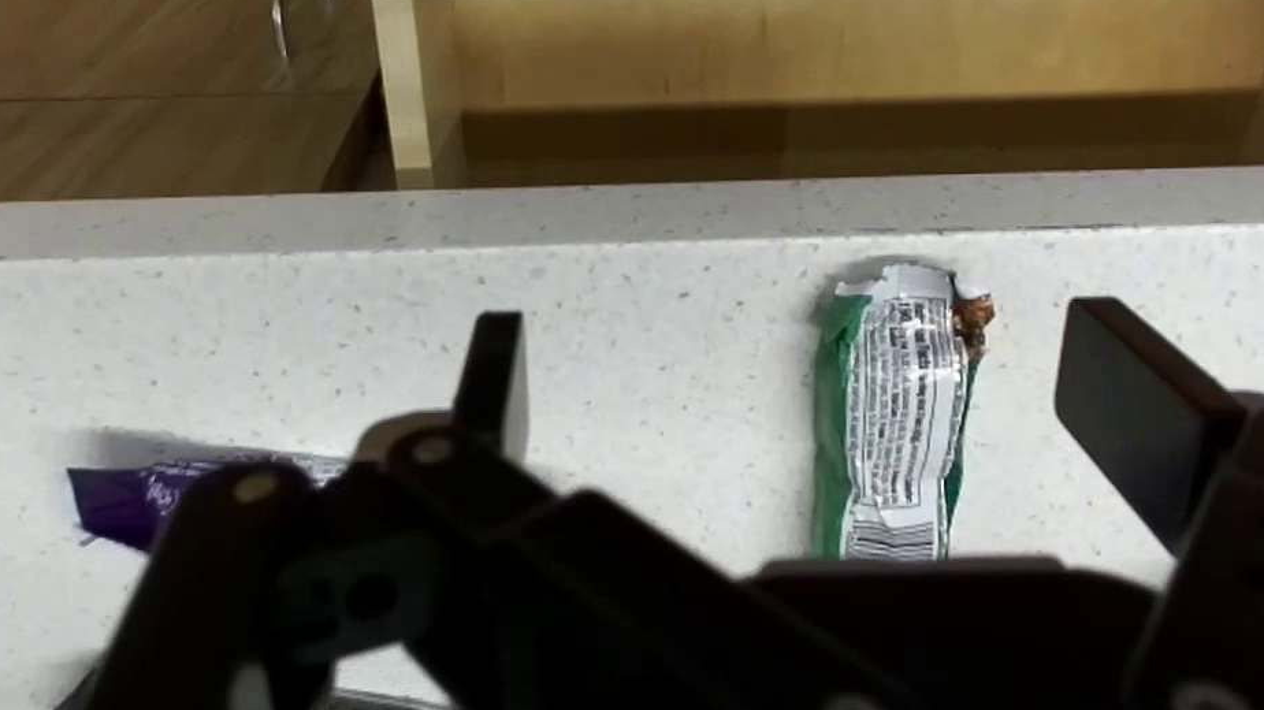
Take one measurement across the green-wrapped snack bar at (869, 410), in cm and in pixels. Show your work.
Actual span ~ 4.2 cm
Opposite edges: (814, 403), (965, 423)
Apparent span = sqrt((965 - 814)**2 + (423 - 403)**2) = 152 px
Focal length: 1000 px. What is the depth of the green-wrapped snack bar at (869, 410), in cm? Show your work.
Depth = focal length * actual span / apparent span = 1000 * 4.2 / 152 = 27.6 cm
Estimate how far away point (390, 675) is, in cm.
37.0
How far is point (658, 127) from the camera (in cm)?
43.0
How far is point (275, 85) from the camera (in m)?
0.474
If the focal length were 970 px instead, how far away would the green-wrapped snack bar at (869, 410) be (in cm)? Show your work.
Depth = focal length * actual span / apparent span = 970 * 4.2 / 152 = 26.8 cm
